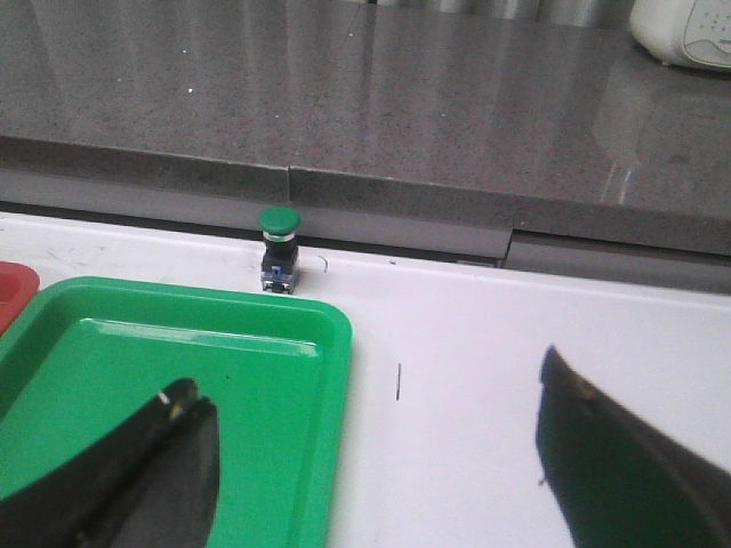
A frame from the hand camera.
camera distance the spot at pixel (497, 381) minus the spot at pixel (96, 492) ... 39.4 centimetres
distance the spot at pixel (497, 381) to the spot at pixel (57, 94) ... 54.9 centimetres
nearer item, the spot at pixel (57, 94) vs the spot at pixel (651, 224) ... the spot at pixel (651, 224)
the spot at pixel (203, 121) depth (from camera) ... 59.8 centimetres
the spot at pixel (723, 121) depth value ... 71.2 centimetres
